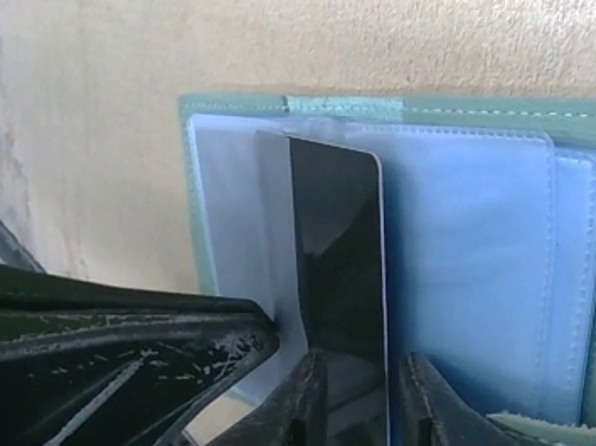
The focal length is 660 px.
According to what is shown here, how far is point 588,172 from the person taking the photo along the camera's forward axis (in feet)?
0.336

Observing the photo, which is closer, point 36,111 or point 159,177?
point 159,177

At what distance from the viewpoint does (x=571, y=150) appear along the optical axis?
4.14 inches

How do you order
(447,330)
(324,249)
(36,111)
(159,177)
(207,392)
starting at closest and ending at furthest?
(447,330), (324,249), (207,392), (159,177), (36,111)

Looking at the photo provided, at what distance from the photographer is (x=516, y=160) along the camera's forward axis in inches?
4.51

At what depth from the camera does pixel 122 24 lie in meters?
0.264

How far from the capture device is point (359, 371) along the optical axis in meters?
0.158

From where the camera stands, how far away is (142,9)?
0.247 meters

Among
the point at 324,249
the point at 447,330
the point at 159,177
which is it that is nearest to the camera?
the point at 447,330

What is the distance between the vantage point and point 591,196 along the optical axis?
0.337 ft

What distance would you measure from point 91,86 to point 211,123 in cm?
12.6

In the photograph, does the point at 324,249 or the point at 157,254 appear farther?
the point at 157,254

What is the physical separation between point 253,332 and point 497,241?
3.25 inches

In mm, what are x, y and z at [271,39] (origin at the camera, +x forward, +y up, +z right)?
(183, 48, -6)

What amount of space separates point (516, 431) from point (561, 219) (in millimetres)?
38

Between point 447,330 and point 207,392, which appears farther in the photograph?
point 207,392

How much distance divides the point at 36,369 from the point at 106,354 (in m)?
0.016

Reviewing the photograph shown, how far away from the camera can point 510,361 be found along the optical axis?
4.82 inches

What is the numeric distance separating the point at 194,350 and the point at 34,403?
0.041 meters

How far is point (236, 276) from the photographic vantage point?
0.204 metres

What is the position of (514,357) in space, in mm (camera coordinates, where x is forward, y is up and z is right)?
(121, -26, 41)

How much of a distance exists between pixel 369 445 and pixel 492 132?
0.086 m

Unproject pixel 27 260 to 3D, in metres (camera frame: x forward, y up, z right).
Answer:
(0.489, -0.027, -0.191)
